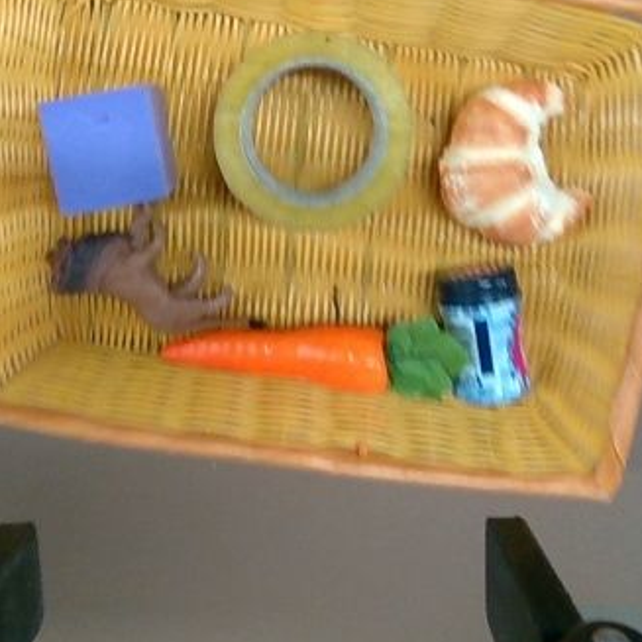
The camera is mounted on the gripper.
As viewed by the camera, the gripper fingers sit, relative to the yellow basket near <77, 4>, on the right.
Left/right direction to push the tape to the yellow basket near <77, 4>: left.
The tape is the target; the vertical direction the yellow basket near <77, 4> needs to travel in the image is down.
